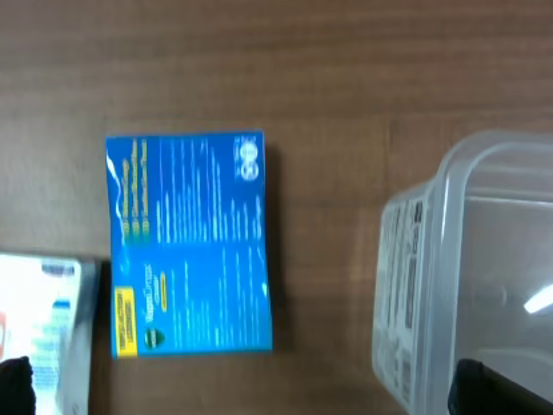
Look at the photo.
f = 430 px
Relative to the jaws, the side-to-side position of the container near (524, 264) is 0.16 metres right.
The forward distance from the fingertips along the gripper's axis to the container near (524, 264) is 0.14 metres.
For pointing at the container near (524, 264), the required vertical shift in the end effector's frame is down.
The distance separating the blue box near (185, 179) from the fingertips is 0.14 metres.
